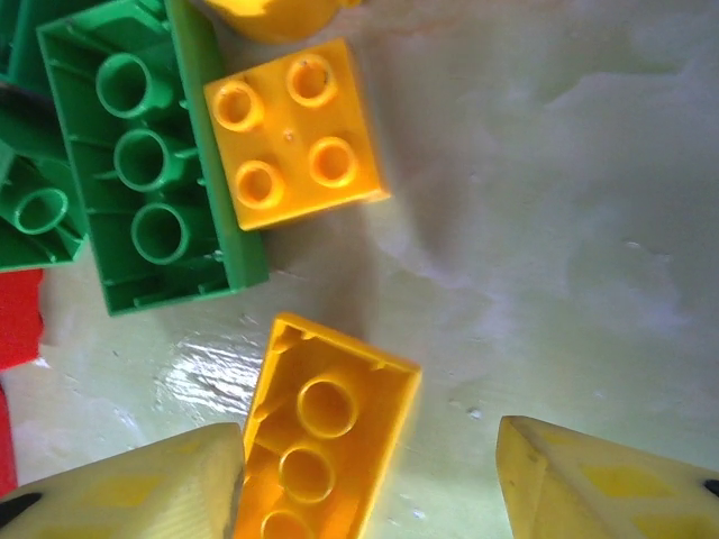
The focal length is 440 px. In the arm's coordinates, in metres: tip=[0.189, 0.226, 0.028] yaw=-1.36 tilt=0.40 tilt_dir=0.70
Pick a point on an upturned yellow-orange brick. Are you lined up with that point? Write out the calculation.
Upturned yellow-orange brick: at (320, 432)
Spot straight below the gripper: (376, 428)
Error right in the picture: about -0.011 m
Error up in the picture: about 0.001 m
Picture right, in the arm's axes = (cos(yaw), sin(yaw)) = (cos(-1.36), sin(-1.36)) = (0.209, -0.978)
Picture up, in the arm's axes = (-sin(yaw), cos(yaw)) = (0.978, 0.209)
Move = error right * picture right + error up * picture up = -0.011 * (0.209, -0.978) + 0.001 * (0.978, 0.209) = (-0.001, 0.011) m
Target = tip + move = (0.189, 0.226) + (-0.001, 0.011) = (0.188, 0.237) m
Distance to move = sqrt((-0.001)^2 + 0.011^2) = 0.011 m
Lined up (within 0.02 m)? 0.011 < 0.02, so yes
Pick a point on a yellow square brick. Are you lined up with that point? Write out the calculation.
Yellow square brick: at (294, 135)
Spot straight below the gripper: (376, 428)
Error right in the picture: about -0.013 m
Error up in the picture: about 0.064 m
Picture right, in the arm's axes = (cos(yaw), sin(yaw)) = (cos(-1.36), sin(-1.36)) = (0.209, -0.978)
Picture up, in the arm's axes = (-sin(yaw), cos(yaw)) = (0.978, 0.209)
Move = error right * picture right + error up * picture up = -0.013 * (0.209, -0.978) + 0.064 * (0.978, 0.209) = (0.060, 0.026) m
Target = tip + move = (0.189, 0.226) + (0.060, 0.026) = (0.249, 0.252) m
Distance to move = sqrt(0.060^2 + 0.026^2) = 0.065 m
Lined up (within 0.02 m)? 0.065 >= 0.02, so no
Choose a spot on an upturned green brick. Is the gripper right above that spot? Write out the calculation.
Upturned green brick: at (146, 168)
Spot straight below the gripper: (376, 428)
Error right in the picture: about -0.048 m
Error up in the picture: about 0.060 m
Picture right, in the arm's axes = (cos(yaw), sin(yaw)) = (cos(-1.36), sin(-1.36)) = (0.209, -0.978)
Picture up, in the arm's axes = (-sin(yaw), cos(yaw)) = (0.978, 0.209)
Move = error right * picture right + error up * picture up = -0.048 * (0.209, -0.978) + 0.060 * (0.978, 0.209) = (0.049, 0.059) m
Target = tip + move = (0.189, 0.226) + (0.049, 0.059) = (0.238, 0.285) m
Distance to move = sqrt(0.049^2 + 0.059^2) = 0.077 m
Lined up (within 0.02 m)? 0.077 >= 0.02, so no
